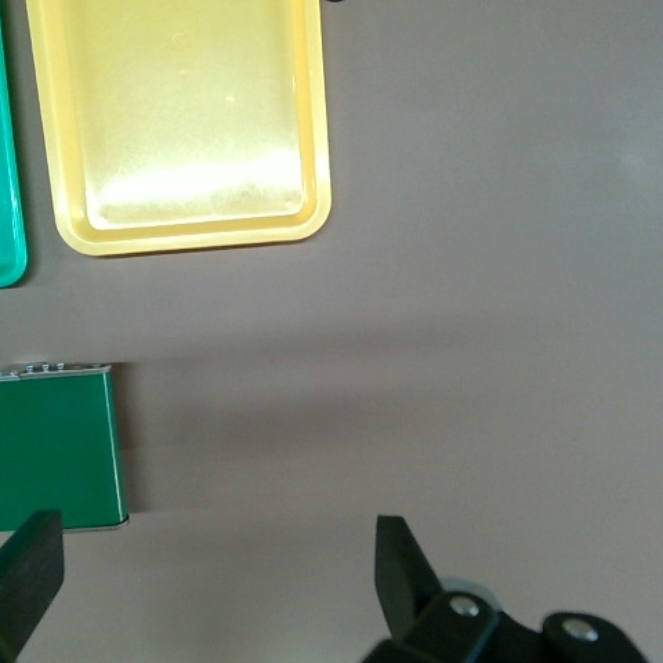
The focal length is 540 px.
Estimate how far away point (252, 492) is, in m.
0.58
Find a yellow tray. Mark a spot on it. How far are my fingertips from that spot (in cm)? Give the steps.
Where the fingertips would meet: pixel (223, 528), depth ≈ 16.4 cm
Yellow tray: pixel (183, 107), depth ≈ 51.9 cm
Forward = object depth − fingertip depth = 51.9 − 16.4 = 35.5 cm
Right of the fingertips ≈ -6.3 cm
Down from the fingertips ≈ -28.1 cm
Distance = √(forward² + right² + down²) = √(35.5² + (-6.3)² + (-28.1)²) = 45.7 cm
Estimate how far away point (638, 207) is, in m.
0.54
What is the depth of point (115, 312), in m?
0.55
